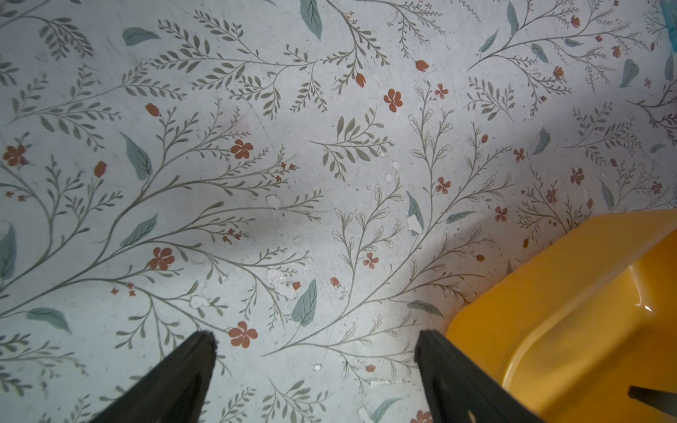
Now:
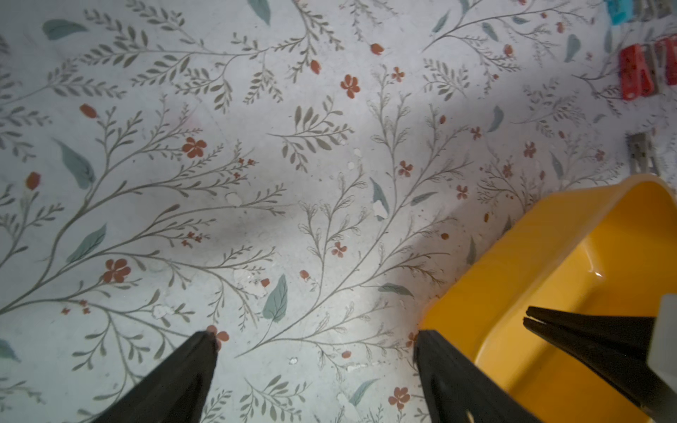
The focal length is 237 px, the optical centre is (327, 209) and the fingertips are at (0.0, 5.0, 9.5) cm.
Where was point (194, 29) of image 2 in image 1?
[251, 40]
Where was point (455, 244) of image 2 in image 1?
[491, 267]
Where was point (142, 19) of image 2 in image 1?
[206, 29]
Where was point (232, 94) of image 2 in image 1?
[281, 101]
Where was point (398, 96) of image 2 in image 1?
[440, 112]
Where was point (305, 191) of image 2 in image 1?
[341, 200]
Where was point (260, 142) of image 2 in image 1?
[302, 149]
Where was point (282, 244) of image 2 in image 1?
[316, 249]
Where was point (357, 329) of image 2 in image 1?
[383, 343]
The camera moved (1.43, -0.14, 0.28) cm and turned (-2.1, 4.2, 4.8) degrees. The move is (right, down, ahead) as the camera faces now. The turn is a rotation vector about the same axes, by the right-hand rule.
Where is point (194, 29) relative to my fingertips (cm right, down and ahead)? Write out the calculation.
Same point in image 1: (251, 40)
Lens distortion: small, but non-square pixels can throw off triangulation
Depth by eye ~ 17.0 cm
Right of the camera ~ -9.5 cm
Down from the camera ~ -12.1 cm
Offset = (right, down, depth) - fingertips = (-9.5, -12.1, 17.0) - (0.0, 5.0, 9.5) = (-9.5, -17.1, 7.5) cm
Between the fingers? no
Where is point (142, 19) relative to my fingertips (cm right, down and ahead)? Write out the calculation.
Same point in image 1: (206, 29)
Lens distortion: small, but non-square pixels can throw off triangulation
Depth by eye ~ 16.2 cm
Right of the camera ~ -12.6 cm
Down from the camera ~ -12.2 cm
Offset = (right, down, depth) - fingertips = (-12.6, -12.2, 16.2) - (0.0, 5.0, 9.5) = (-12.6, -17.2, 6.7) cm
Between the fingers? no
